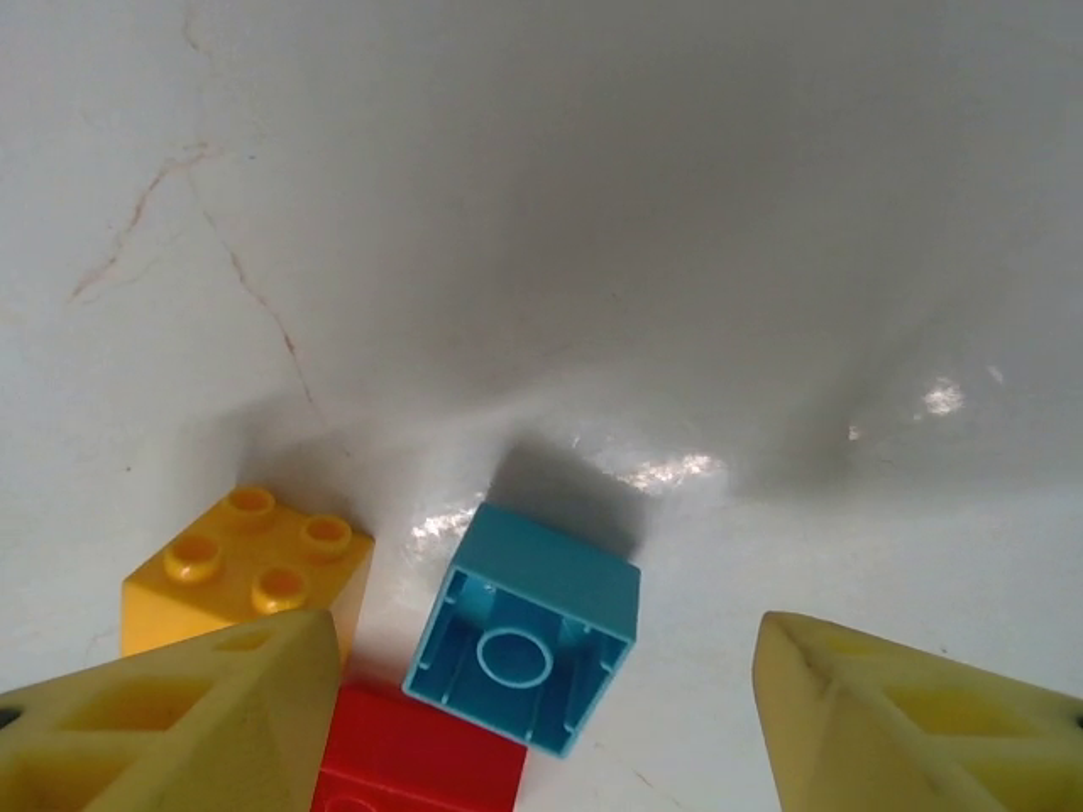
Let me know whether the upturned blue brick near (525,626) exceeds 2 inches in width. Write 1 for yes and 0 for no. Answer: 0
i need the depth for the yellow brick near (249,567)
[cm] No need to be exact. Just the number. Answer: 12
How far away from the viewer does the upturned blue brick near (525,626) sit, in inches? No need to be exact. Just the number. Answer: 4
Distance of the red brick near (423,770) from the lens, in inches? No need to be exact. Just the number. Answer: 5
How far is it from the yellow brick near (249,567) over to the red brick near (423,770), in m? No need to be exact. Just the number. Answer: 0.05
